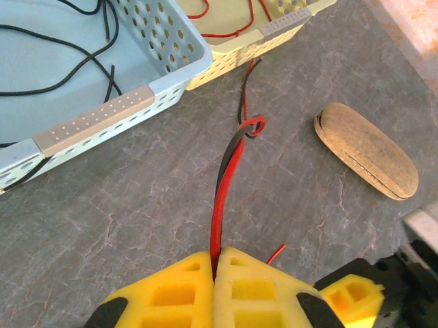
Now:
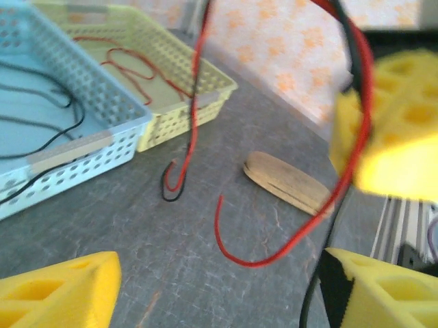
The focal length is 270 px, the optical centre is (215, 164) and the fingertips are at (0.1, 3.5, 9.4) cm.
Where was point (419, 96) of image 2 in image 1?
out of view
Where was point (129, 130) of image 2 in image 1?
[175, 86]
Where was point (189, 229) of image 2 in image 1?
[238, 204]
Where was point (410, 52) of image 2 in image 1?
out of view
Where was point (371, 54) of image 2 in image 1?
out of view
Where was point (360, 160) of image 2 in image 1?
out of view
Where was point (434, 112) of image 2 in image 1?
out of view
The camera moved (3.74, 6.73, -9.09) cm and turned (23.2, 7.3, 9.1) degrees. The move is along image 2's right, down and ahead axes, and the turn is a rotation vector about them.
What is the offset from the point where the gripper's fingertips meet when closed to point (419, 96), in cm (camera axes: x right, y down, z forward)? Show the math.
In image 1: out of view, so can't triangulate
Depth by eye ~ 10.2 cm
Right of the camera = (x - centre x) * depth / focal length = (419 - 215) * 10.2 / 270 = 7.7 cm
Down from the camera = (y - centre y) * depth / focal length = (96 - 164) * 10.2 / 270 = -2.6 cm
Offset = (right, down, depth) - fingertips = (7.7, -2.6, 10.2) - (0.1, 3.5, 9.4) = (7.6, -6.1, 0.8) cm
Between the fingers? no
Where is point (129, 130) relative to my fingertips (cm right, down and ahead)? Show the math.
In image 1: (175, 86)
Lens distortion: small
Corrected for the turn = (175, 86) rotated by (-23.2, -7.3, -9.1) degrees = (137, 207)
Parallax in y = 207 - 130 = 77 px
Pixels from centre = 207 - 164 = 43 px
Depth = (focal length * move down - pixels from centre * move ahead) / parallax = (270 * 6.73 - 43 * (-9.09)) / 77 = (1817.1 - (-390.87)) / 77 = 2207.97 / 77 = 28.7 cm
Right of the camera = (x - centre x) * depth / focal length = (129 - 215) * 28.7 / 270 = -9.1 cm
Down from the camera = (y - centre y) * depth / focal length = (130 - 164) * 28.7 / 270 = -3.6 cm
Offset = (right, down, depth) - fingertips = (-9.1, -3.6, 28.7) - (0.1, 3.5, 9.4) = (-9.2, -7.1, 19.3) cm
Between the fingers? no
